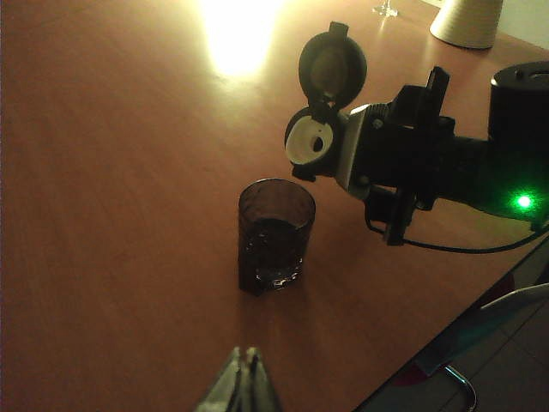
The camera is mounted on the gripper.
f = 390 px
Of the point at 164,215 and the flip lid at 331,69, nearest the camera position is the flip lid at 331,69.
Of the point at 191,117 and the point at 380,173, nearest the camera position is the point at 380,173.
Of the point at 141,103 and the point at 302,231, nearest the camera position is the point at 302,231.
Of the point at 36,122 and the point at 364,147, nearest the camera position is the point at 364,147.
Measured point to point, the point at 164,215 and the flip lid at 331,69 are 291 mm apart.
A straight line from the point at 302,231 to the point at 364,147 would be 103 mm long.
